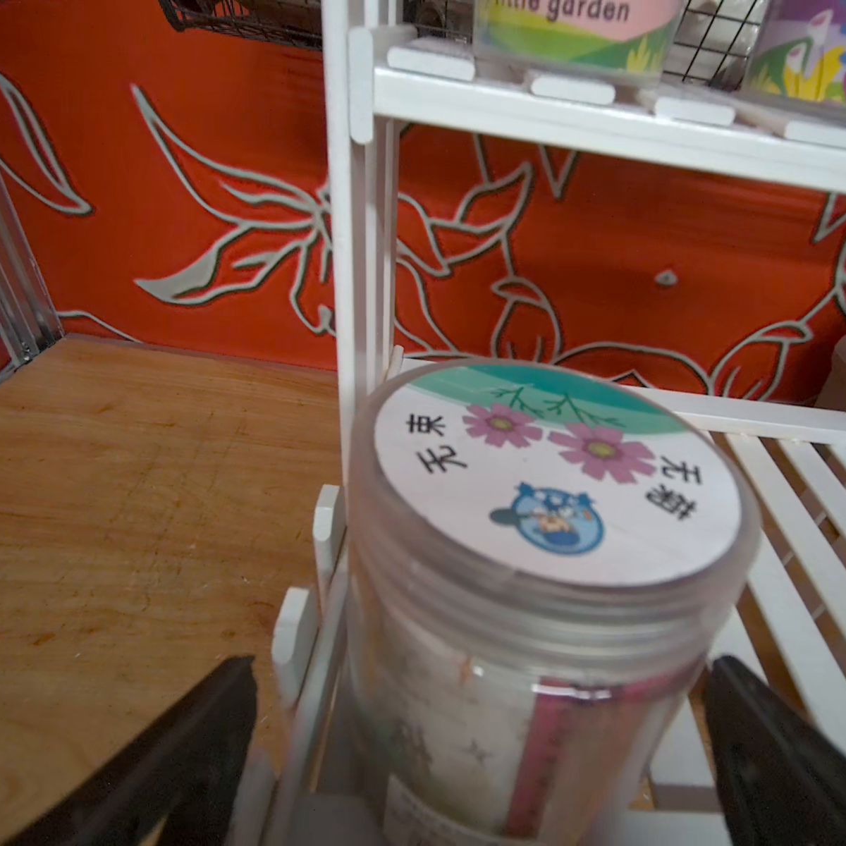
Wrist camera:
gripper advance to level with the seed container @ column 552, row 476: 18 mm.
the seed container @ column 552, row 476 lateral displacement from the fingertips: 16 mm to the right.
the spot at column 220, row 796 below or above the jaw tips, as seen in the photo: Below.
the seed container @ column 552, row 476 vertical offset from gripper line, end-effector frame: 33 mm up.
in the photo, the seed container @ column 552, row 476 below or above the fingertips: Above.
